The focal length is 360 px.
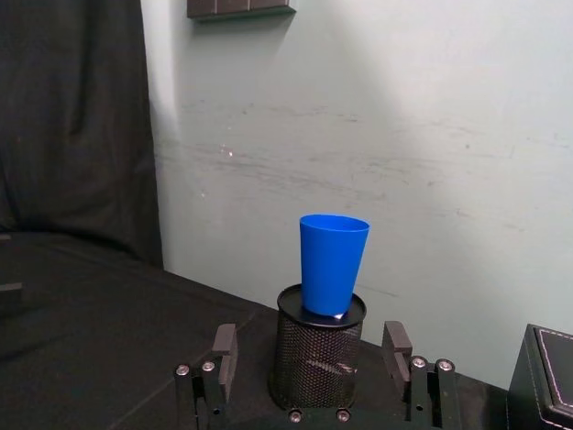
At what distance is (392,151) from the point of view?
0.660 m

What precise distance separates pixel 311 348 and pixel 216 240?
650mm

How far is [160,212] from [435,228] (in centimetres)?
72.9

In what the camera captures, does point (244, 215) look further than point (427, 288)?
Yes

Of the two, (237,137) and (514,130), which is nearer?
(514,130)

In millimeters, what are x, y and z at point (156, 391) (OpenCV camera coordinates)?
(-125, 170, 341)

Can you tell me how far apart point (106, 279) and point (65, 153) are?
0.320 m

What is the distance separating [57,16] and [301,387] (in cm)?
76.5

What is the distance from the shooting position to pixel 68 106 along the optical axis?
712 millimetres

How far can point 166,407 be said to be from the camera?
323 mm

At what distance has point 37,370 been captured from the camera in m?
0.354

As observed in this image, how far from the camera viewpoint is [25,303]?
1.564 feet

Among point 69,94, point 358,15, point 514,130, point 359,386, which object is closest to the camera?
point 359,386

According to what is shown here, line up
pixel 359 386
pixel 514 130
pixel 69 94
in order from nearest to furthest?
pixel 359 386 < pixel 514 130 < pixel 69 94

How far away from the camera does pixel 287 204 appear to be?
796 millimetres

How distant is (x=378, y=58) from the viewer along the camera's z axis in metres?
0.646

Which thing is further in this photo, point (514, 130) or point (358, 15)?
point (358, 15)

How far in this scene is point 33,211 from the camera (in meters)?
0.717

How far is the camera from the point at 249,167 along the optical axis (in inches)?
32.73

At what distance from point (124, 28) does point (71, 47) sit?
123 mm

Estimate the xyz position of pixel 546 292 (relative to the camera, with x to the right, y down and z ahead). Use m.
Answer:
(0.416, 0.125, 0.574)

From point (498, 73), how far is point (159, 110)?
773 millimetres

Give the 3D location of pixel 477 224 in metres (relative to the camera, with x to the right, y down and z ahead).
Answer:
(0.322, 0.015, 0.608)
